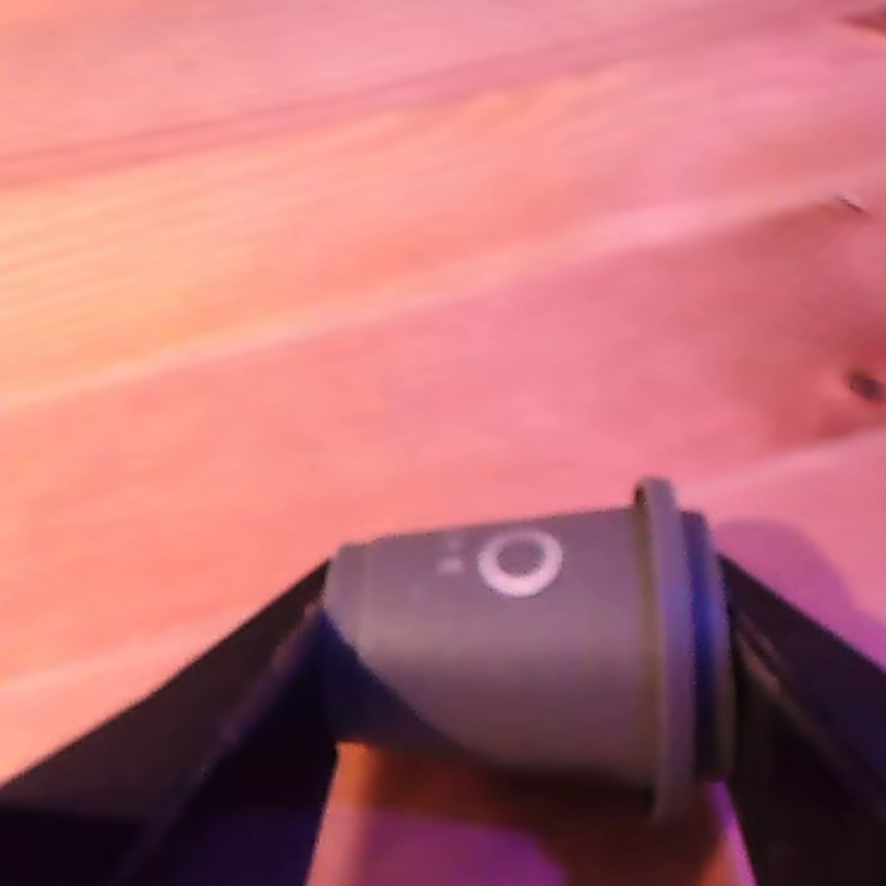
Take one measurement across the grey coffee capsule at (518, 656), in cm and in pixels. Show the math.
True size ≈ 4.0 cm
Edge pixels: (328, 667), (726, 645)
Apparent size = sqrt((726 - 328)^2 + (667 - 645)^2) = 399 px
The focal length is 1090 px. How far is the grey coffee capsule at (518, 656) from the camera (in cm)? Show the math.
Depth = focal length * true size / apparent size = 1090 * 4.0 / 399 = 10.9 cm
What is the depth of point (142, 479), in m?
0.17
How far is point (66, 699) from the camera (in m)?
0.15
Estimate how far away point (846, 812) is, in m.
0.09
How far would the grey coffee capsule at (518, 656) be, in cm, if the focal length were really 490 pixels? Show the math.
Depth = focal length * true size / apparent size = 490 * 4.0 / 399 = 4.9 cm
